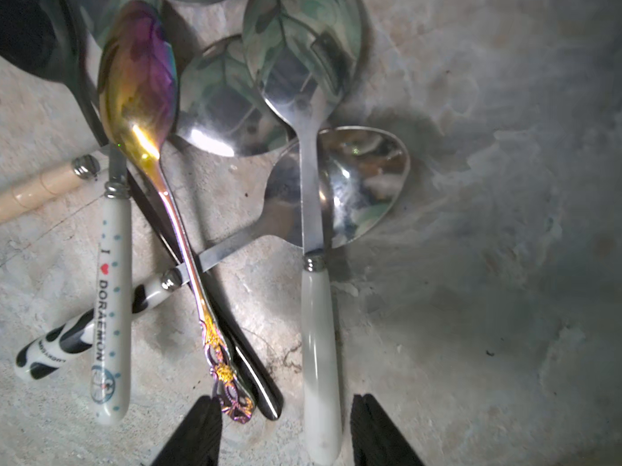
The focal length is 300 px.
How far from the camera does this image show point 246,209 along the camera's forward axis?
0.116m

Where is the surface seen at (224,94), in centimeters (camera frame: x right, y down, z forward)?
(-3.1, -4.5, 10.3)

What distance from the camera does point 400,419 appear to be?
0.129m

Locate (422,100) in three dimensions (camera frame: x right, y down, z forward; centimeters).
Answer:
(3.6, -4.1, 10.5)

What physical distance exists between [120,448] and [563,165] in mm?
228

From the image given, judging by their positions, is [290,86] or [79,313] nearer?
[290,86]

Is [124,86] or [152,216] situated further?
[152,216]

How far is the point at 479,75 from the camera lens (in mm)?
103

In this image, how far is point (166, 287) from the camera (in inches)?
4.57

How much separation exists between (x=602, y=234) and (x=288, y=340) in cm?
11.6

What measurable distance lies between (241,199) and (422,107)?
70mm

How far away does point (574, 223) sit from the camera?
112 millimetres

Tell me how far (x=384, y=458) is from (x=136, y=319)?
115 mm

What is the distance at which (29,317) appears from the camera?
13.2 centimetres

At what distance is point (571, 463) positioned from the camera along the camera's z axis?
0.129 metres

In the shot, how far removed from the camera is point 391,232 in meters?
0.115

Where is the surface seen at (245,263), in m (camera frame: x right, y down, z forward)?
(-0.027, 0.012, 0.120)

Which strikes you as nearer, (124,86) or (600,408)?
(124,86)

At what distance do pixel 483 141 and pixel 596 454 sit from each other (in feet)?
0.404

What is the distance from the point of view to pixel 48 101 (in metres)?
0.109

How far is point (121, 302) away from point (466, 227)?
5.04 inches
